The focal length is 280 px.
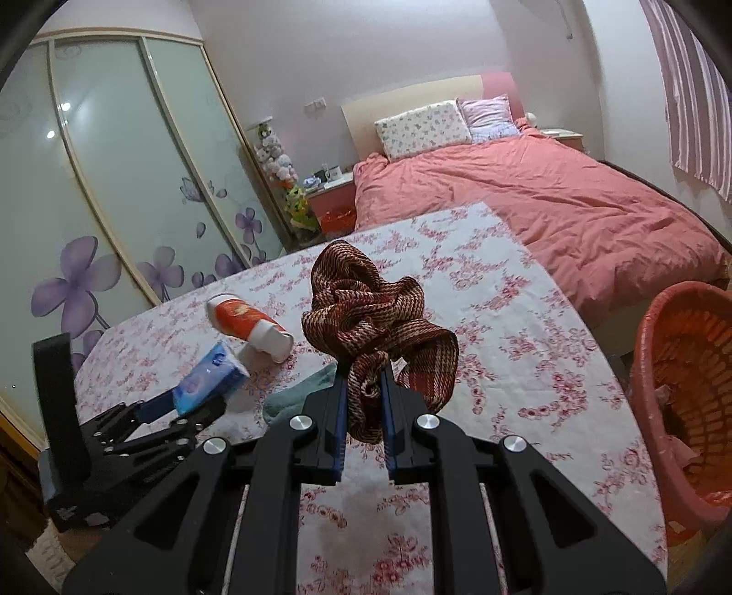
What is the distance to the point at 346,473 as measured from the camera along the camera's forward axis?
0.581ft

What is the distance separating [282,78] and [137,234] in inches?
65.96

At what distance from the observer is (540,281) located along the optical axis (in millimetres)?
249

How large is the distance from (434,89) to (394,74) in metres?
0.337

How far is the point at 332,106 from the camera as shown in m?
1.853

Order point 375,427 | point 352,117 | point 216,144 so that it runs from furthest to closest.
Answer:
1. point 352,117
2. point 216,144
3. point 375,427

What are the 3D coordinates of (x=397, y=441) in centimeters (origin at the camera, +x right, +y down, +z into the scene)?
(0.9, 4.0, 7.2)

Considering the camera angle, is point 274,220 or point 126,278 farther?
point 274,220

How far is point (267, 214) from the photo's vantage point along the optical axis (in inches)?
87.69

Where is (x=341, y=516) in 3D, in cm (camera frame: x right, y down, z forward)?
(-1.6, 14.8, 15.1)

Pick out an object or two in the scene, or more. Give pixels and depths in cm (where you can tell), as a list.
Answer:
- pink cover (549, 197): 87.2 cm
- red basket (686, 389)
- brown woven scarf (375, 316): 13.6 cm

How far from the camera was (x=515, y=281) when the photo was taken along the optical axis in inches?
10.38

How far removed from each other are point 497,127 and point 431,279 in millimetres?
2052

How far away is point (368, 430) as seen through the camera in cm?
11.2

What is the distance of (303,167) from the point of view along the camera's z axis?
215.6 cm

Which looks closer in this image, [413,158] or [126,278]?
[126,278]

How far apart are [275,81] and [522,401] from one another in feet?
8.194

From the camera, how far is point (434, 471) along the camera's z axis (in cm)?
6.2
